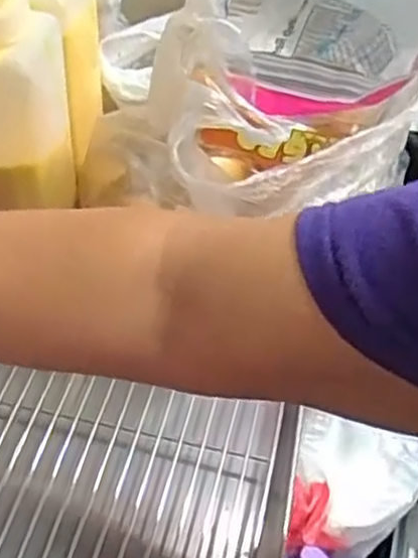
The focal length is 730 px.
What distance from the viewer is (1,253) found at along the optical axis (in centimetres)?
32.1

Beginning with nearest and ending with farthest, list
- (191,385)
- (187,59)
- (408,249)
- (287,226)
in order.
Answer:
(408,249) < (287,226) < (191,385) < (187,59)

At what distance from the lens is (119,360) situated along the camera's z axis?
334 millimetres

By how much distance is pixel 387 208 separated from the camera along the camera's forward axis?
26.9cm

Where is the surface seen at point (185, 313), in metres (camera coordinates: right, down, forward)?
(-0.010, 0.015, 0.312)

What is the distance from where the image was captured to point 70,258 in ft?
1.039

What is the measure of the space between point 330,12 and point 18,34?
249mm

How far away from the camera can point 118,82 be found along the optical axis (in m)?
0.614

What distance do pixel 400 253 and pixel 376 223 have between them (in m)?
0.016

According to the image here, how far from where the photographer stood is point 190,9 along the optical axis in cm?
42.3

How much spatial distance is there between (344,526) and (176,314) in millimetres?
633

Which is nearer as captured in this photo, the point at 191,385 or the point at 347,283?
the point at 347,283

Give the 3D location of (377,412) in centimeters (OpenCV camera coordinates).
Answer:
(7.1, 5.7, 32.1)

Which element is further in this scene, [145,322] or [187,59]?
[187,59]

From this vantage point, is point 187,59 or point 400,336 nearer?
point 400,336

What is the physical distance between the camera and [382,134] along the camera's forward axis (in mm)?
449

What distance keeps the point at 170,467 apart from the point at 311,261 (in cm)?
23.7

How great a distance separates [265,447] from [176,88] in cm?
22.5

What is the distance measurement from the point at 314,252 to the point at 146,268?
7.4 cm

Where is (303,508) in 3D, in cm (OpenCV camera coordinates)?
(10.4, 25.7, 83.4)

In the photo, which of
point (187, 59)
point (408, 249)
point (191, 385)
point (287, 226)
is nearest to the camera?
point (408, 249)

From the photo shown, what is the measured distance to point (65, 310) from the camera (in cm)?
32.2

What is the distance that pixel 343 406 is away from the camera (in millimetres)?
327
